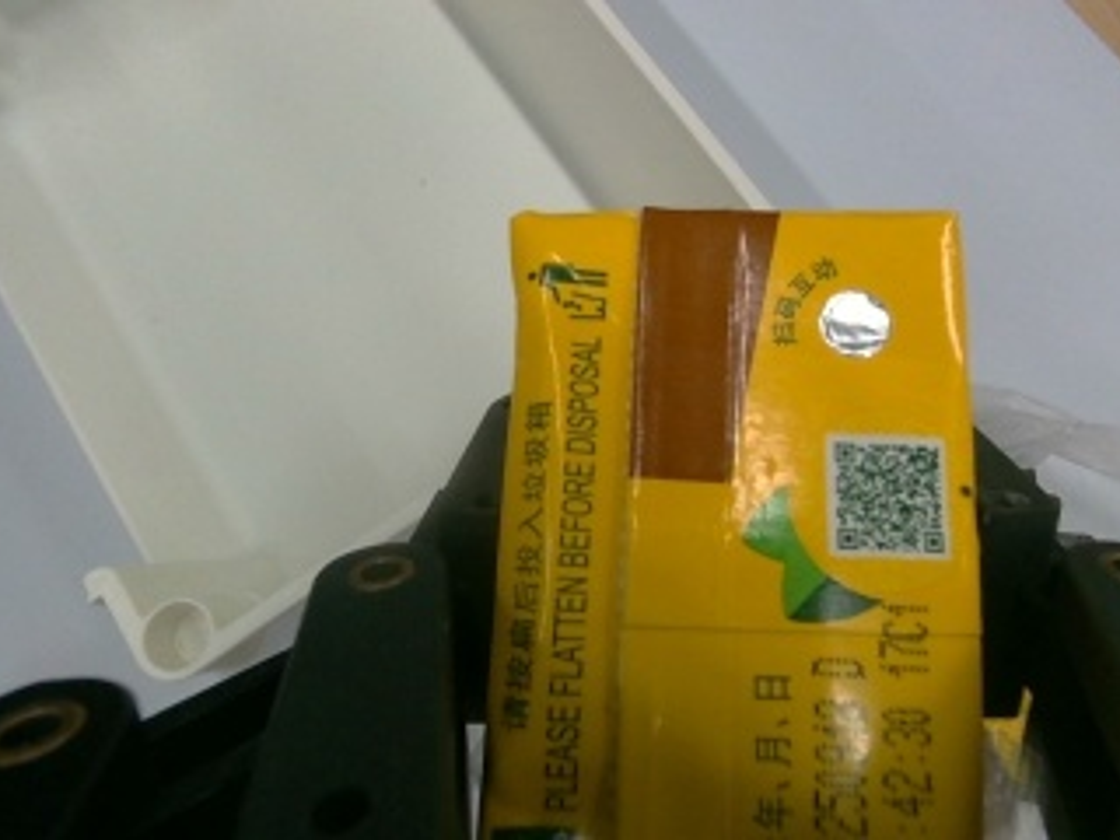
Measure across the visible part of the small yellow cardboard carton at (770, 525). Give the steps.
Physical span ≈ 4.6 cm
Endpoints: (502, 525), (974, 525)
Span in the image = 974 - 502 = 472 px
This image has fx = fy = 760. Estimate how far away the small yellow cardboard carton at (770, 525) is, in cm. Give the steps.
Distance from the camera = focal length · physical span / span in the image = 760 · 4.6 / 472 = 7.4 cm
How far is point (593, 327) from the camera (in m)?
0.078
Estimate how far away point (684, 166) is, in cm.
22.9
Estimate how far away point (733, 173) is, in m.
0.208
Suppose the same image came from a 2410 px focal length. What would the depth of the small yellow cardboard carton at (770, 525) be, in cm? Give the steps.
Distance from the camera = focal length · physical span / span in the image = 2410 · 4.6 / 472 = 23.5 cm
